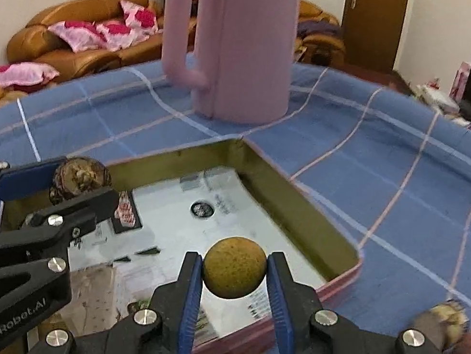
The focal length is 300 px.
- How wide is the greenish-brown fruit at (235, 262) where the fingers would close on it?
- Roughly 24 mm.
- Which one's nearer, the blue checked cloth or the greenish-brown fruit at (235, 262)?
- The greenish-brown fruit.
- I'd like to know the distance between the greenish-brown fruit at (235, 262) and the blue checked cloth at (443, 214).
- Roughly 261 mm.
